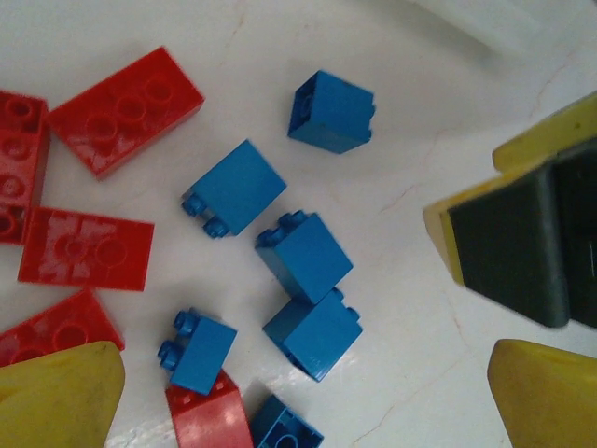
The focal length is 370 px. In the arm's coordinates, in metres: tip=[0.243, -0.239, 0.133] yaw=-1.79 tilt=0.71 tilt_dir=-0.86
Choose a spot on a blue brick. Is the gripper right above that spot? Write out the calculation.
Blue brick: at (241, 186)
Going straight down, the gripper lands at: (205, 309)
Gap right in the image ≈ 0.010 m
Gap up in the image ≈ 0.062 m
Image right, in the arm's axes = (cos(yaw), sin(yaw)) = (cos(-1.79), sin(-1.79)) = (-0.217, -0.976)
Image up, in the arm's axes = (-sin(yaw), cos(yaw)) = (0.976, -0.217)
Move = gap right · image right + gap up · image up = 0.010 · (-0.217, -0.976) + 0.062 · (0.976, -0.217) = (0.058, -0.023) m
Target = tip + move = (0.243, -0.239) + (0.058, -0.023) = (0.301, -0.262) m
Distance to move = √(0.058² + (-0.023)²) = 0.062 m
Lined up (within 0.02 m)? 0.062 ≥ 0.02, so no
